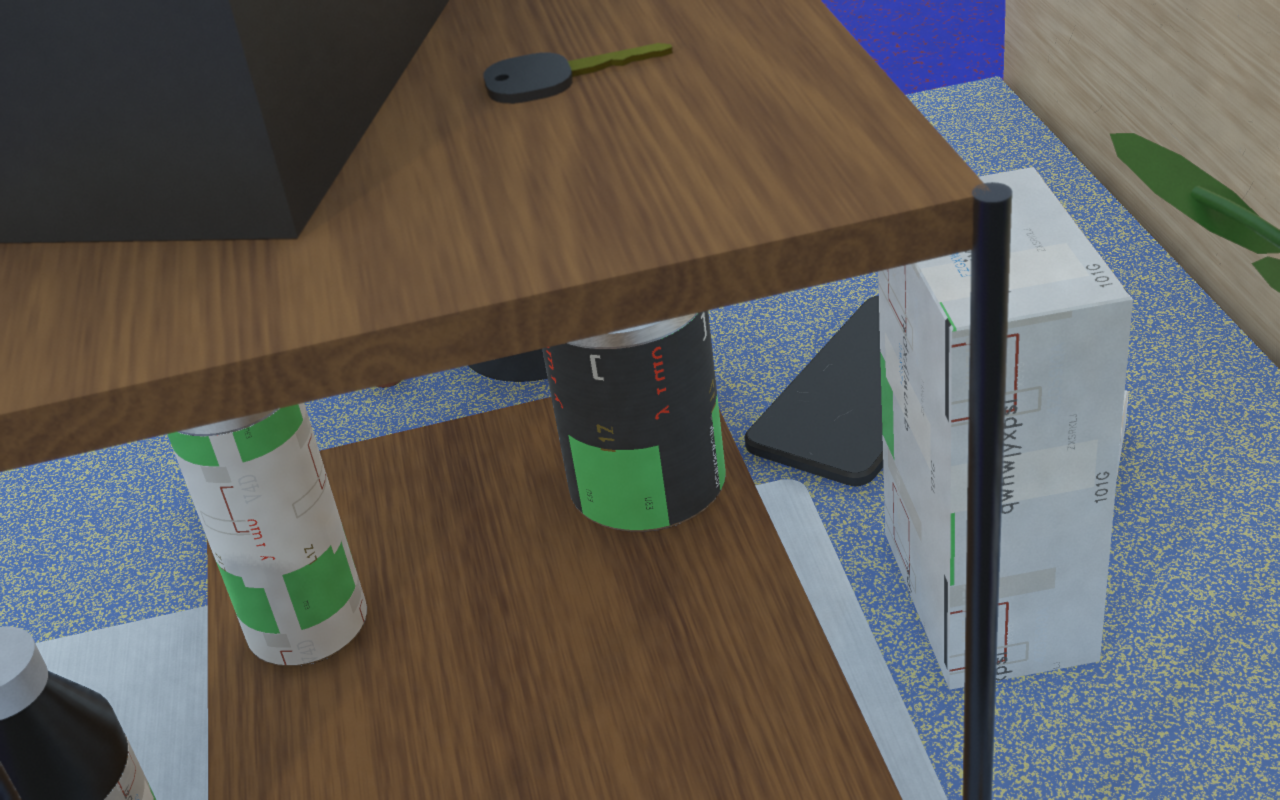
**Question:** How much distance separates the camera from the box at pixel (1041,437)? (in centimetres)
**Answer:** ~54.8 cm

**Question:** Estimate the distance from the camera to the key at pixel (554,72). (in centimetres)
**Answer:** ~40.9 cm

**Question:** Estimate how far from the lens the can at pixel (639,423) is. (in centimetres)
**Answer:** ~65.5 cm

**Question:** Along the viewing direction, how far away is the spot at (1038,161)? (in centimetres)
**Answer:** ~94.9 cm

